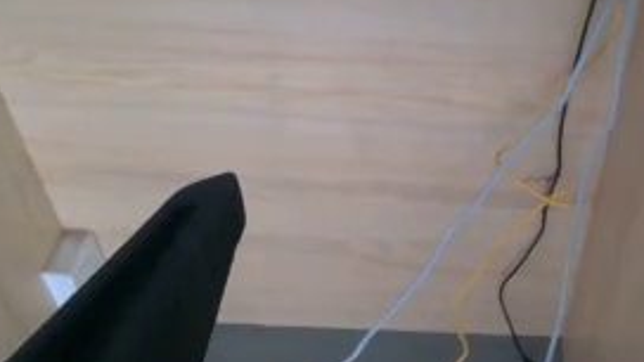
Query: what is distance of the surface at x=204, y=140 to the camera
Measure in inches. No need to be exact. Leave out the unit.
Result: 42
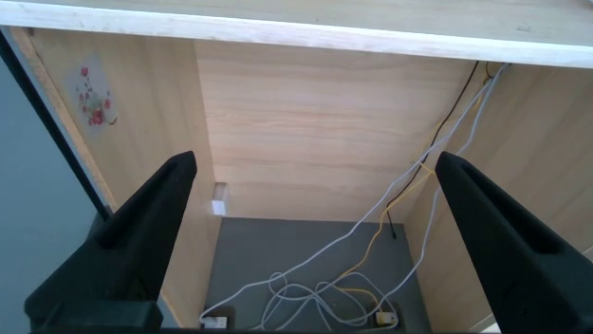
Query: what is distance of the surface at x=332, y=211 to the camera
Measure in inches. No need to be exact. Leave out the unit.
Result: 48
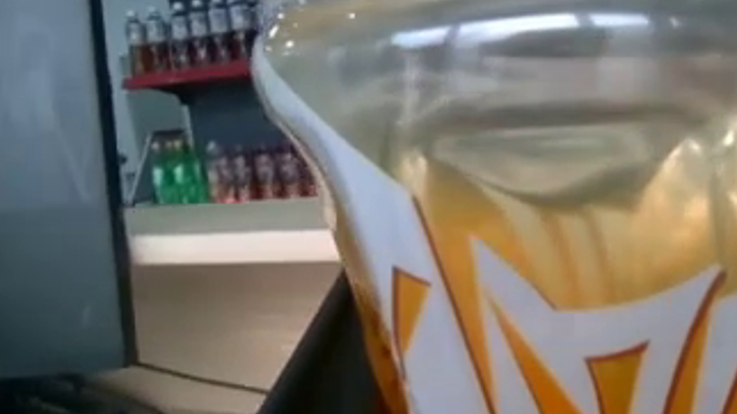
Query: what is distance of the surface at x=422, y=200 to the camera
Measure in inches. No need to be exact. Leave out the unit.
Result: 3
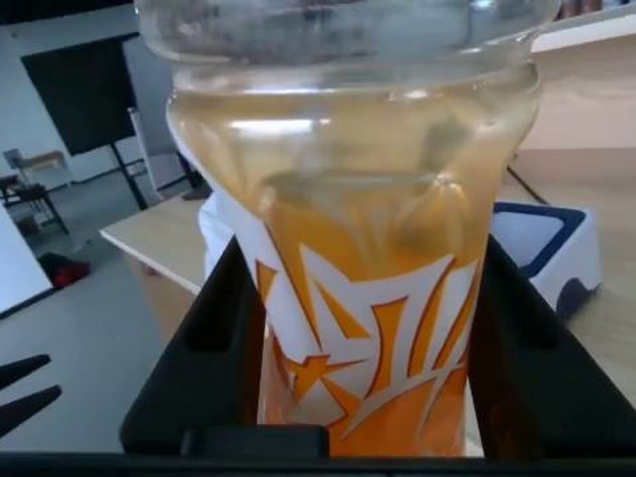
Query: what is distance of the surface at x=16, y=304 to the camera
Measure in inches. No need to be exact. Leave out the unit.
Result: 116
